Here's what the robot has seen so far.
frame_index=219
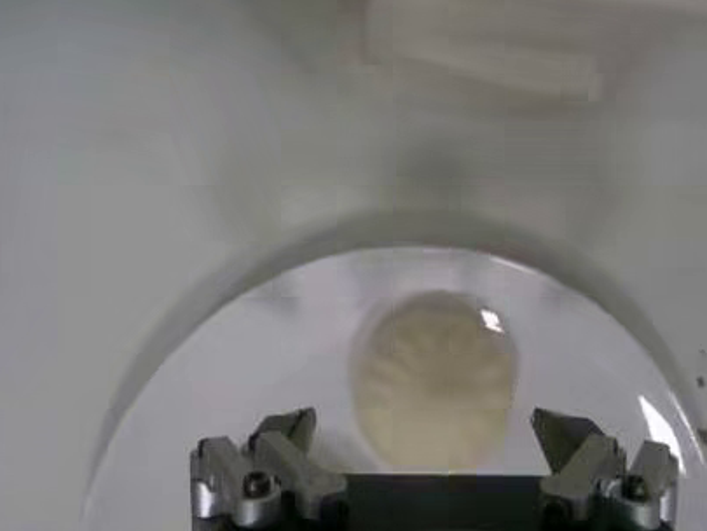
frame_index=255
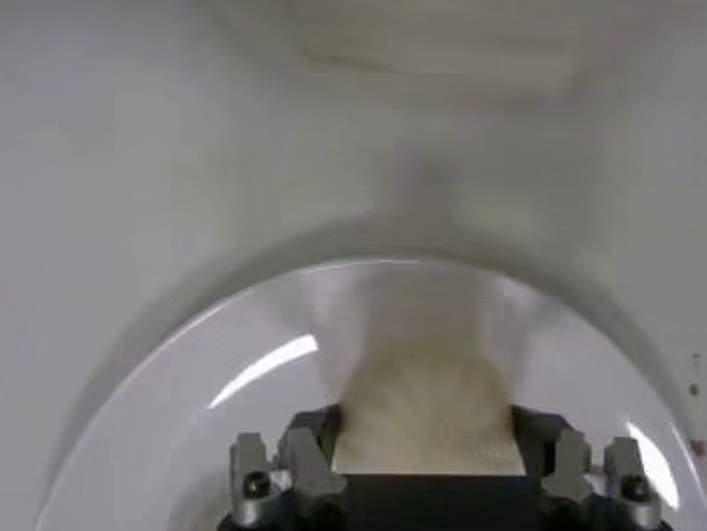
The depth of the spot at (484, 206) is 29.6 cm.
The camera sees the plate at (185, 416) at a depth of 27.0 cm.
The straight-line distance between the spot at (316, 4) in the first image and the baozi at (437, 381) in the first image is 20.8 cm.
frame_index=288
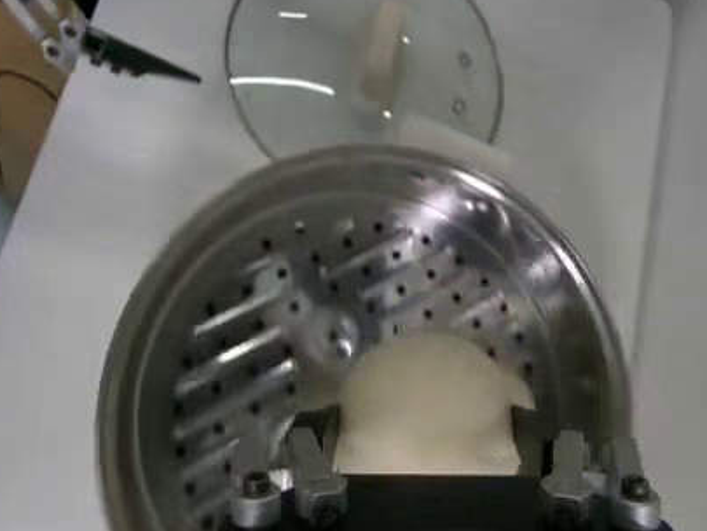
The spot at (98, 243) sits 50.7 cm from the camera.
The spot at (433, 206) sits 37.4 cm from the camera.
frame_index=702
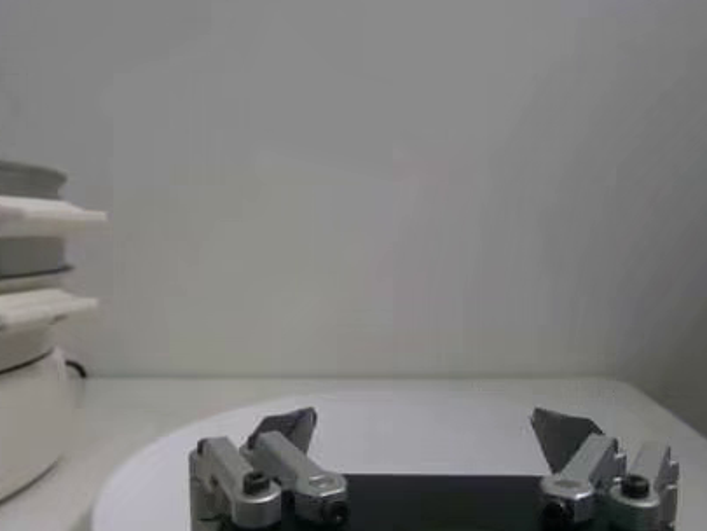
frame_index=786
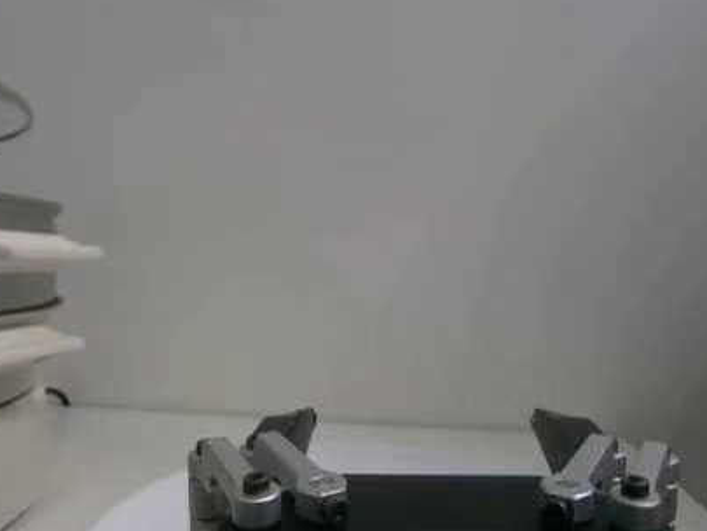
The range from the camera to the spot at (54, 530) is 39.3 cm.
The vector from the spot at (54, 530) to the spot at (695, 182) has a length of 70.2 cm.
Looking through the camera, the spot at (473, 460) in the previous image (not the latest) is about 42.9 cm away.
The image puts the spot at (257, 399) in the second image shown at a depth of 27.4 cm.
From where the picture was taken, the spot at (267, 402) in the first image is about 27.9 cm away.
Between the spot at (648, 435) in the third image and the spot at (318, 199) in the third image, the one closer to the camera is the spot at (318, 199) in the third image.
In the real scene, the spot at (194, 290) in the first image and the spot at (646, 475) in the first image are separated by 22.0 cm, point to point.
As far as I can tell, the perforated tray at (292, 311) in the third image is 37.6 cm from the camera.
